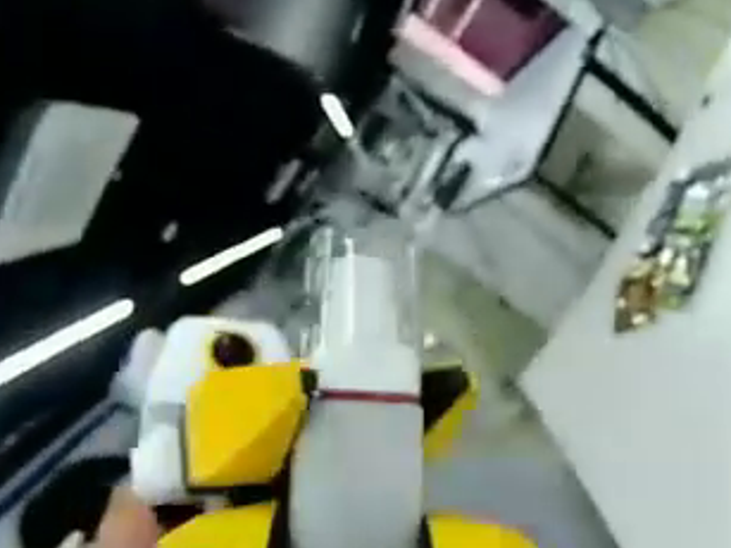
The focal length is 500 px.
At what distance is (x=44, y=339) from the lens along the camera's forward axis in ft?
11.017

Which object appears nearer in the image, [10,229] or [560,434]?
[560,434]

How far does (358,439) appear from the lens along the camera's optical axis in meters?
0.094

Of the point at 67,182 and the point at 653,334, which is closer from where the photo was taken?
the point at 653,334

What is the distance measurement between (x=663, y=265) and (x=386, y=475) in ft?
1.254

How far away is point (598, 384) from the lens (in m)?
0.378

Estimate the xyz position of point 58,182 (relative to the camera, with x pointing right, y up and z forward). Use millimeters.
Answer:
(-1601, 489, 2263)

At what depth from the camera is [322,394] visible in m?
0.096

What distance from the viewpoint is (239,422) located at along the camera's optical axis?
100 millimetres

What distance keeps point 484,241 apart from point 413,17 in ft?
3.725

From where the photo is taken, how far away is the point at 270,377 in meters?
0.098

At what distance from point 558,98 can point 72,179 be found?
2583 millimetres

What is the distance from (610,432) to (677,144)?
336 mm

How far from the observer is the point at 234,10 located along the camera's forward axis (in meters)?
0.910

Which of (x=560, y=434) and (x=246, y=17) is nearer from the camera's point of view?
(x=560, y=434)

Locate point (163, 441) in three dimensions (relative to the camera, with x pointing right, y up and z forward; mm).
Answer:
(-61, -51, 138)

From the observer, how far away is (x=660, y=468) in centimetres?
25.7

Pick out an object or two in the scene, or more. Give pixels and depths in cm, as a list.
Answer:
- pale bottle [346, 520]: 9.0 cm
